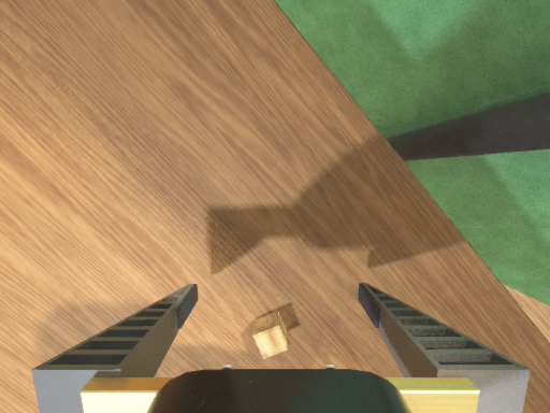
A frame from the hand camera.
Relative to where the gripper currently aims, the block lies 0.2 inches left and 1.4 inches down.
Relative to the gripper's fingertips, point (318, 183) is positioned 1.2 inches right, 2.8 inches up and 1.1 inches forward.
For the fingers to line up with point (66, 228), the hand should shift 6.2 inches left.
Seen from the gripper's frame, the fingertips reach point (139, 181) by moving 4.0 inches left, 2.9 inches up and 0.9 inches forward.
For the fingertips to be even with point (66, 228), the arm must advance 0.8 inches.
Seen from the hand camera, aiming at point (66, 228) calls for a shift up.
